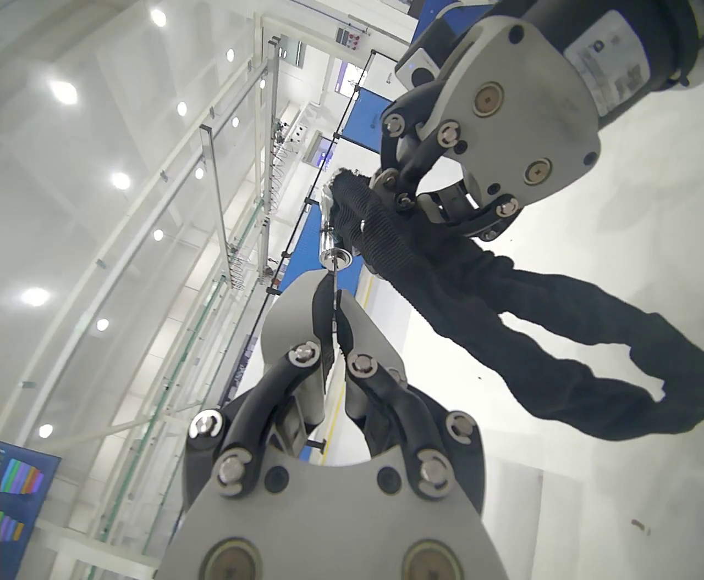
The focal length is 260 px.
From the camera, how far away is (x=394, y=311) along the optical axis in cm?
234.1

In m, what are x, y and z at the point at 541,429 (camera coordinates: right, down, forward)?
(0.180, 0.119, 0.220)

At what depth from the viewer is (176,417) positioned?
15.656ft

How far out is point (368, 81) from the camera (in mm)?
4120

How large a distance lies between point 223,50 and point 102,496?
7.36 metres

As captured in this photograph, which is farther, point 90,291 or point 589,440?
point 90,291

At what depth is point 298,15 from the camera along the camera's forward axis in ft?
12.67

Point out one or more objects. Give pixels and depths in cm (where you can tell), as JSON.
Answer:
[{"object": "key", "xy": [336, 286]}, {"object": "lock", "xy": [336, 257], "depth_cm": 14.1}]

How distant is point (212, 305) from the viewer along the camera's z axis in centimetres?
596.6

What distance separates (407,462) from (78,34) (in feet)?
13.24

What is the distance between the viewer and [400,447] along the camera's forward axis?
6.7 centimetres

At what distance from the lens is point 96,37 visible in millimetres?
2250

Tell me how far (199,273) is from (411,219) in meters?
6.74

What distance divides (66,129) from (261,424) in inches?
153.44

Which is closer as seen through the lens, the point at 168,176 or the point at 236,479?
the point at 236,479

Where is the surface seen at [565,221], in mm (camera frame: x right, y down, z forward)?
(251, -81, 276)

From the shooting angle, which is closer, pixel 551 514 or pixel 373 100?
pixel 551 514

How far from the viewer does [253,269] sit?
6.77 metres
